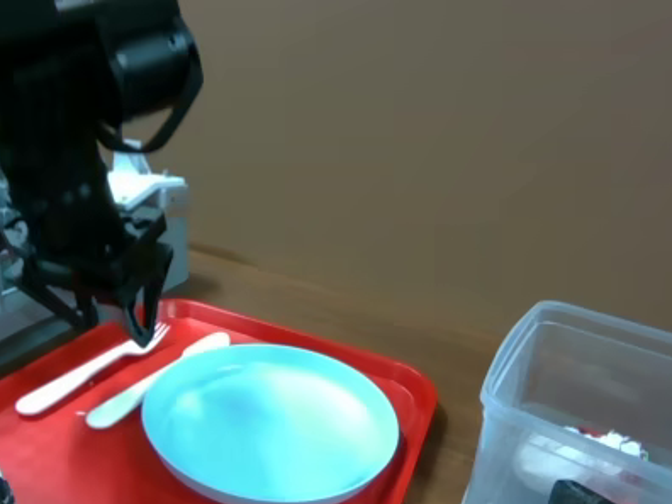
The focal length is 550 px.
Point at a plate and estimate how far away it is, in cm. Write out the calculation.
Position in the image: (268, 421)
Edge pixels: (145, 429), (397, 429)
Size in the image = 397 − 145 = 252 px
Actual size ≈ 17.9 cm
Distance from the camera = focal length × actual size ÷ size in the image = 550 × 17.9 ÷ 252 = 39.1 cm
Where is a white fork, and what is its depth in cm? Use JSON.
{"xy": [34, 404], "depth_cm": 40.4}
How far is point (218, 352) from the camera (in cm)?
46.6
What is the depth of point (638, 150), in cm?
48.4
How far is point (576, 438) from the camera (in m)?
0.27
